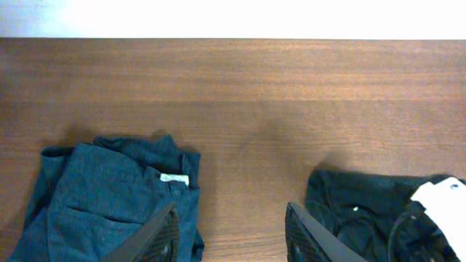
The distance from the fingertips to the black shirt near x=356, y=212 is 39 centimeters.
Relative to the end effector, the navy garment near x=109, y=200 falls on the left.
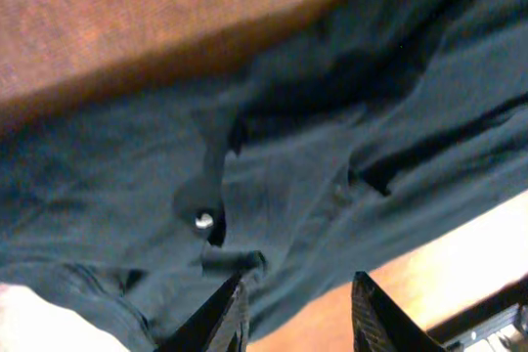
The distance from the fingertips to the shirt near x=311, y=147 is 7 centimeters.
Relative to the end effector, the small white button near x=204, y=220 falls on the left.
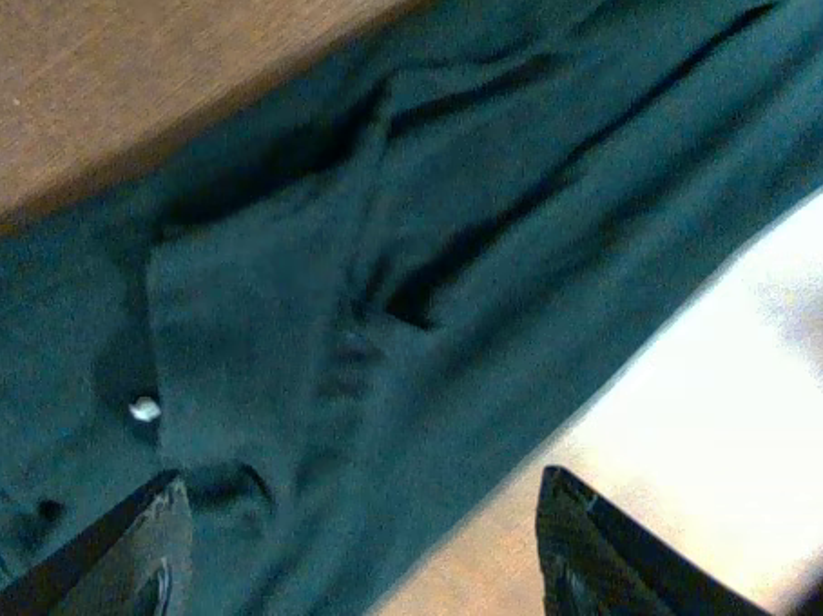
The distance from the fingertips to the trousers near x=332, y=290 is 12 centimeters.
